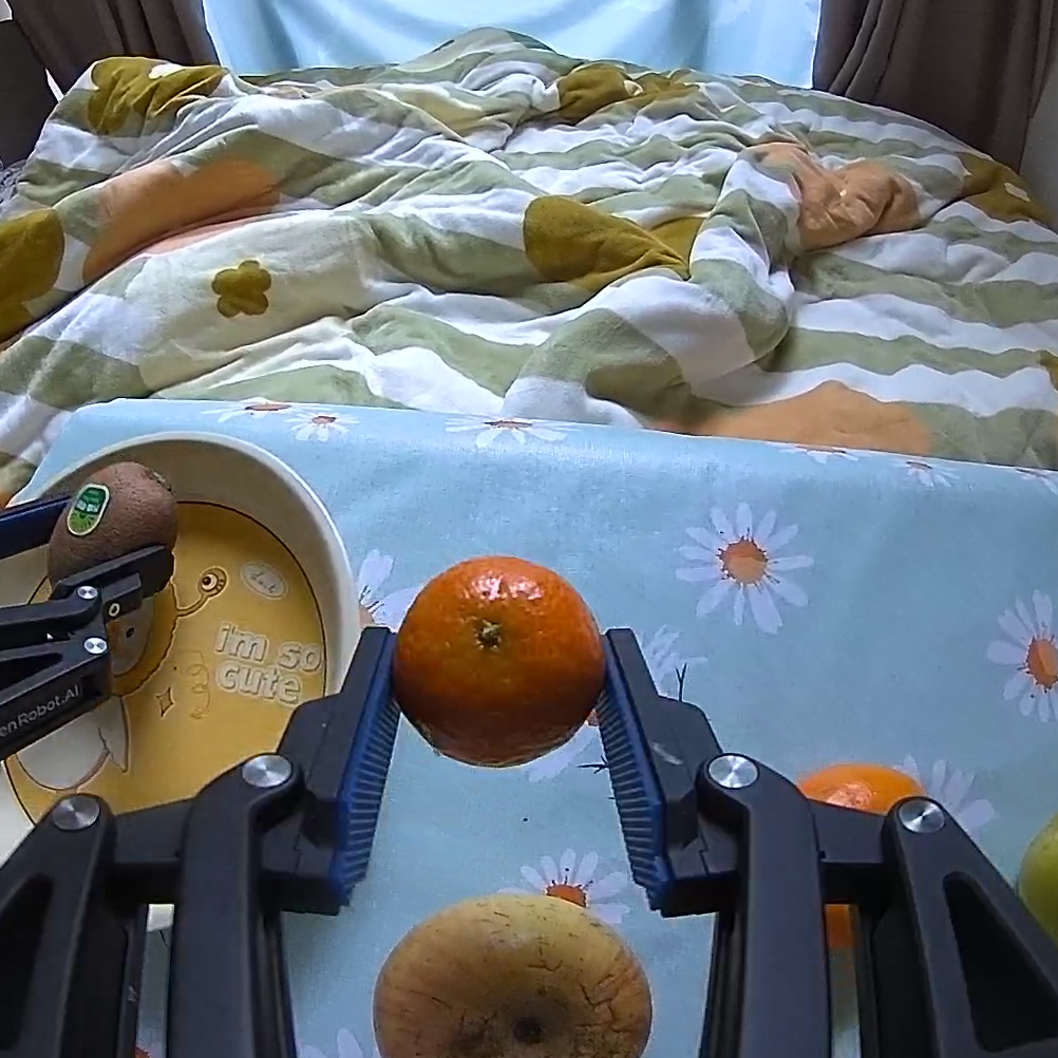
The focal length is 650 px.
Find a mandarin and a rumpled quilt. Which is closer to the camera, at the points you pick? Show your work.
Mandarin: at (498, 661), depth ~ 9.8 cm
Rumpled quilt: at (491, 272), depth ~ 61.6 cm
Depths: 9.8 < 61.6
Answer: mandarin
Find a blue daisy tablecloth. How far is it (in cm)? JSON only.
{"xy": [860, 525], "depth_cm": 23.8}
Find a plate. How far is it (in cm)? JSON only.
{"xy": [322, 535], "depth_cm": 21.6}
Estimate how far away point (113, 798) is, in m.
0.19
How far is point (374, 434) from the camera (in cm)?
29.2
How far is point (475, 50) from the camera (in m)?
0.94
